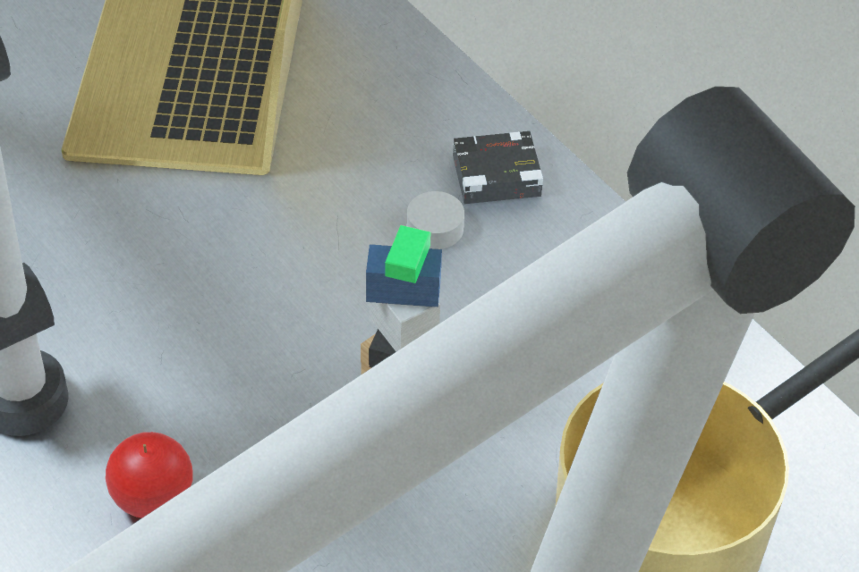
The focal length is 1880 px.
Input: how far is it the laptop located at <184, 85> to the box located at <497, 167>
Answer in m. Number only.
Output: 0.4
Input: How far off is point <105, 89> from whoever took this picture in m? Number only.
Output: 2.1
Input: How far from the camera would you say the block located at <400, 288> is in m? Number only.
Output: 1.7
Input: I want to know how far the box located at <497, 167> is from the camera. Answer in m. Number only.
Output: 2.0
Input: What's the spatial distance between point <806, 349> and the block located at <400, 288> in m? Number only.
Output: 1.4
